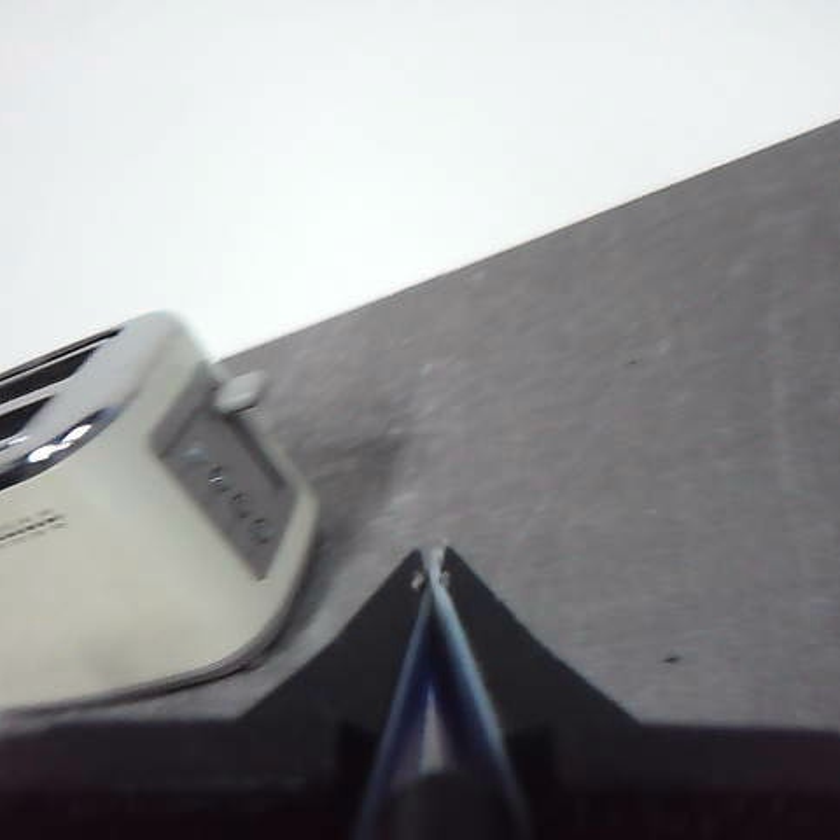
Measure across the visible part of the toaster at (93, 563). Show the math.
Real size ≈ 21.2 cm
Edge pixels: (13, 369), (145, 690)
Size in the image = √((145 − 13)² + (690 − 369)²) = 347 px
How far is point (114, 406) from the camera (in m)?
0.386
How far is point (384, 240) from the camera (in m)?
0.800
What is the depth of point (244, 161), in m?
0.770
